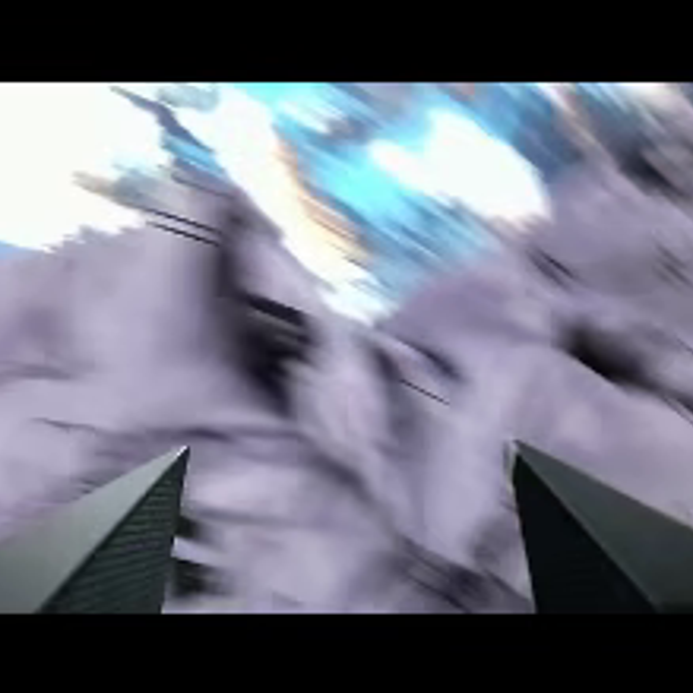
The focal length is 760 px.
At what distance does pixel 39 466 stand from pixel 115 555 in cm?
29.6

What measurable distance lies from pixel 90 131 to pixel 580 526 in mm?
348

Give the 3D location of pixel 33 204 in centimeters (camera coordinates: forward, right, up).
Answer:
(37.0, -15.4, 7.0)

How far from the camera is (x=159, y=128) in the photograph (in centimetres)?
38.7

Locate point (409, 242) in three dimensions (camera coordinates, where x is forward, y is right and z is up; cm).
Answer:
(43.2, 3.6, 5.9)

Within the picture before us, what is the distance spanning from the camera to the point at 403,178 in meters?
0.430

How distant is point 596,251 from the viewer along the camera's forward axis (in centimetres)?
46.6

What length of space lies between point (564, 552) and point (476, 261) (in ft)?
1.168

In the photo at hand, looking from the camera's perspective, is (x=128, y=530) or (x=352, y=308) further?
(x=352, y=308)

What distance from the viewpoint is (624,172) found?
47.3 cm

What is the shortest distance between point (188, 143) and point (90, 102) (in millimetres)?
51

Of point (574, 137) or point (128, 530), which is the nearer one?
point (128, 530)

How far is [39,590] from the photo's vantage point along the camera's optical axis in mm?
75

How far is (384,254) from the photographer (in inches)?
16.86

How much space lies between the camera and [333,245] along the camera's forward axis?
41.9 cm

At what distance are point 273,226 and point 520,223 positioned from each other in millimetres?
149

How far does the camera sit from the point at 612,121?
470 millimetres

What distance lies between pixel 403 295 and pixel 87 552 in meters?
0.357

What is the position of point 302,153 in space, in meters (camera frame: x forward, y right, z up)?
(0.411, -0.024, 0.104)

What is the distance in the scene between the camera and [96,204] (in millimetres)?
378

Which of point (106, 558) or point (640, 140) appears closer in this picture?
point (106, 558)
